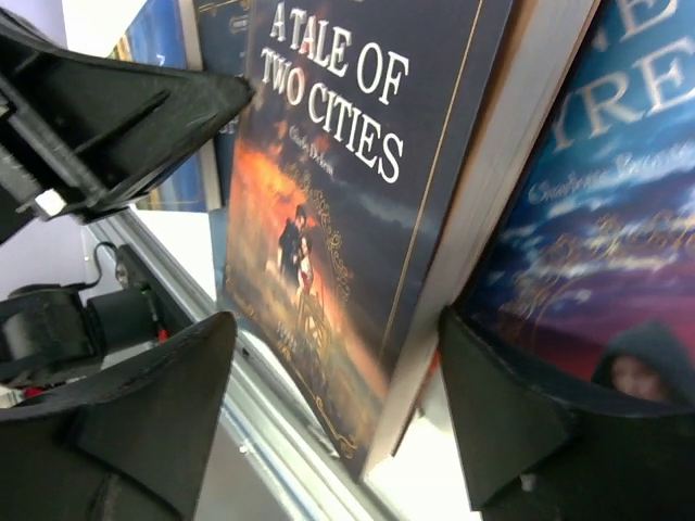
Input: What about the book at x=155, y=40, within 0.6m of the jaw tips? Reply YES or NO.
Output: YES
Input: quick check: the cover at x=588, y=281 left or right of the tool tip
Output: right
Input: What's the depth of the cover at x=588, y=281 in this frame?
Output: 0.118m
